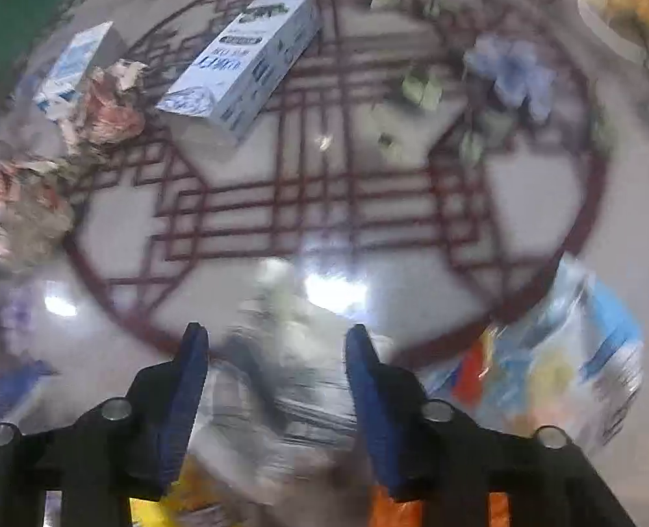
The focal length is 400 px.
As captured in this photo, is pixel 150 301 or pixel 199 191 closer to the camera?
pixel 150 301

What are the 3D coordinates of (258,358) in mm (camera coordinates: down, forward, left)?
(46, 187, 31)

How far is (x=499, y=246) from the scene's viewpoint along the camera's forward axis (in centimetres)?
19.7

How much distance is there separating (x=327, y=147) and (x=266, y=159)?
0.126 ft

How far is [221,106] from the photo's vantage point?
0.223 m

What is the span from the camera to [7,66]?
1.479m

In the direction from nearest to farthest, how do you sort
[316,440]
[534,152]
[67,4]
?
[316,440] < [534,152] < [67,4]

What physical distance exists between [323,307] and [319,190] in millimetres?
70

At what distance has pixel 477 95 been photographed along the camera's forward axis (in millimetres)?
242

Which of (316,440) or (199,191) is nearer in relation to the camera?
(316,440)

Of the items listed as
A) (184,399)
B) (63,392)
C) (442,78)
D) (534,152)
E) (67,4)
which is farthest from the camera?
(67,4)

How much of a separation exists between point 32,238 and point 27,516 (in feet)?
0.710

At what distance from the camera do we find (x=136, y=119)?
24.9 cm

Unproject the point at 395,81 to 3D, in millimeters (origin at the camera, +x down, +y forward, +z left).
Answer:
(-126, 257, -52)

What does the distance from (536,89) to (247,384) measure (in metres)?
0.268

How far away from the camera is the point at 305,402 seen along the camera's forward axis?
0.579ft

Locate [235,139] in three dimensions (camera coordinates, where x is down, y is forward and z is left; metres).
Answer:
(-0.081, 0.247, 0.057)

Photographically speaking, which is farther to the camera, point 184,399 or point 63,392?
point 63,392

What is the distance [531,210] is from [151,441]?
0.692 ft

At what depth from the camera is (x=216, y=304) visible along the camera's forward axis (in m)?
0.205

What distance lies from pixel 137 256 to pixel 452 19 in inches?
12.23

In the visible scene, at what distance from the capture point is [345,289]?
19.9 centimetres

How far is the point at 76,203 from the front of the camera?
25.2 centimetres
